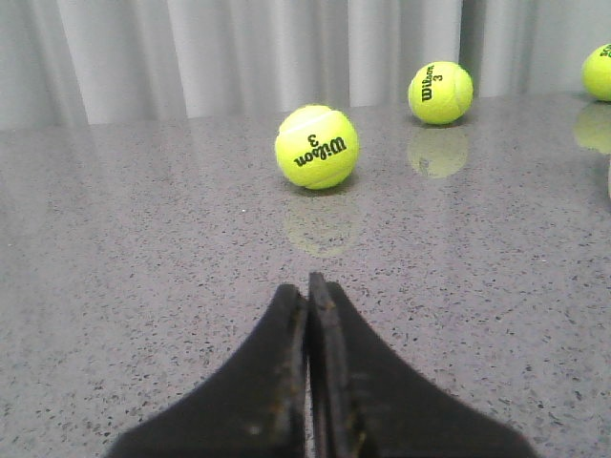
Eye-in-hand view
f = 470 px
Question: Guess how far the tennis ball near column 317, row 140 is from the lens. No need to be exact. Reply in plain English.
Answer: About 359 mm.

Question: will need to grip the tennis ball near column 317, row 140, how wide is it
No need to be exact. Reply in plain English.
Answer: 66 mm wide.

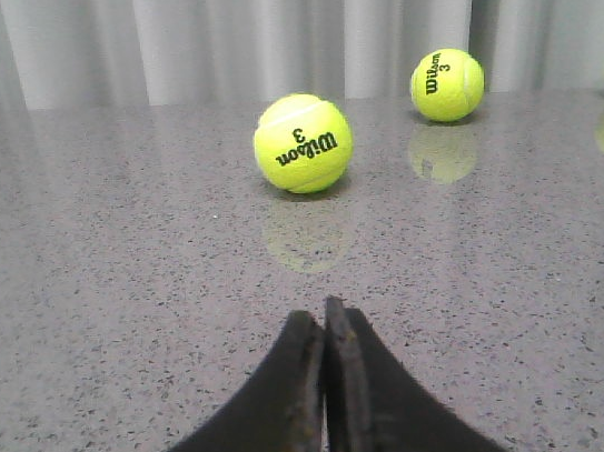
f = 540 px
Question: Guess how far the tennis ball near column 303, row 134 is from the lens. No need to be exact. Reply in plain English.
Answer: About 356 mm.

